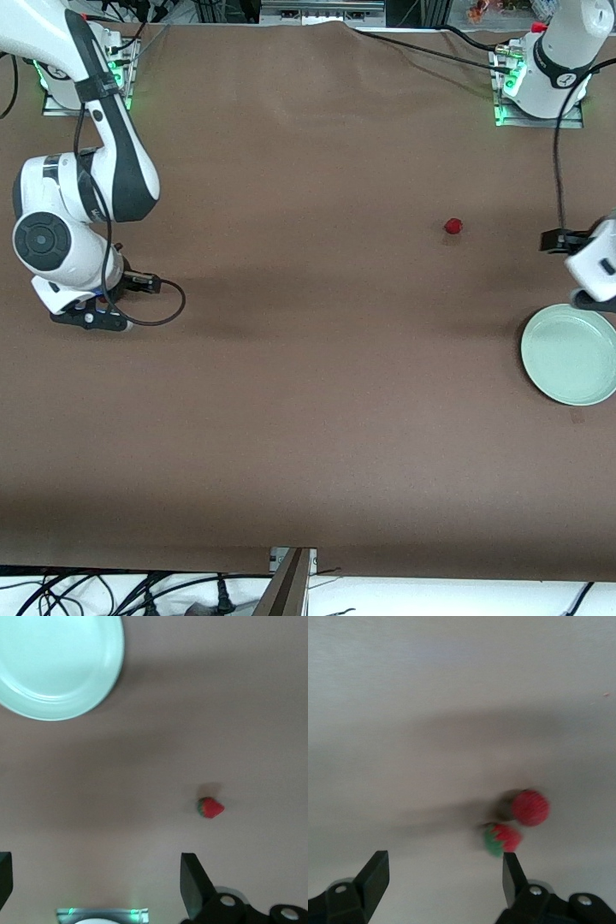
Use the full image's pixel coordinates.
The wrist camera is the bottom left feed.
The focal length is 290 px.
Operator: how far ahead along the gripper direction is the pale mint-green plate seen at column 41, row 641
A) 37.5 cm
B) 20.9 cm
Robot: B
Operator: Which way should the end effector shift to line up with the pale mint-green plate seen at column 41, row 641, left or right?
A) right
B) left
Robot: B
